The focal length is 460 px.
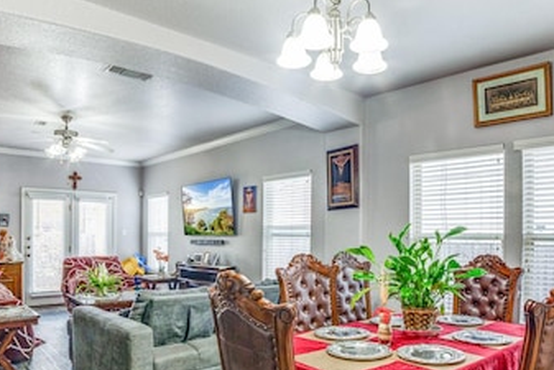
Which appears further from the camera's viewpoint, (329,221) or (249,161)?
(249,161)

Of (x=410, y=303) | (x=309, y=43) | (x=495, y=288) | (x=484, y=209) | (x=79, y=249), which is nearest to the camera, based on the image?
(x=309, y=43)

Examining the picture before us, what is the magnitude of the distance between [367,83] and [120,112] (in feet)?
9.78

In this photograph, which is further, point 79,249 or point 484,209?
point 79,249

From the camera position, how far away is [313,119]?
15.4 feet

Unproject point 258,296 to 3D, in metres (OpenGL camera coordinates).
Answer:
(-0.06, -0.38, -1.54)

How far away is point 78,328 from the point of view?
375cm

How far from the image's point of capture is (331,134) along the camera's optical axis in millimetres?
5175

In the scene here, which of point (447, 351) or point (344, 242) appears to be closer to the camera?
point (447, 351)

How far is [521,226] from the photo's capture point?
359cm

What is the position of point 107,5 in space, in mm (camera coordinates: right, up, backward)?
(-1014, 1058, -2995)

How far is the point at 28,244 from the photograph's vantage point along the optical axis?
26.6ft

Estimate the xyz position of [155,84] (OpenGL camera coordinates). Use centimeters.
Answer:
(-115, 93, -463)

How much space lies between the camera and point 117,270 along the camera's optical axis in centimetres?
674

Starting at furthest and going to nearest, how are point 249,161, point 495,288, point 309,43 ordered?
point 249,161
point 495,288
point 309,43

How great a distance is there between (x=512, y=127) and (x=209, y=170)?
4674 mm

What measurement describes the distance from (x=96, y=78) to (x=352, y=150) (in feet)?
8.34

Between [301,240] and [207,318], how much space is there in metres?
2.23

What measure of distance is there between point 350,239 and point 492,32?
2.34m

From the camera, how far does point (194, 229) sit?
24.5ft

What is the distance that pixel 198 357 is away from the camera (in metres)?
3.33

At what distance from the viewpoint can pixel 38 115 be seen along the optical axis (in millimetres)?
5874

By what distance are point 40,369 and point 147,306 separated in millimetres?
1971
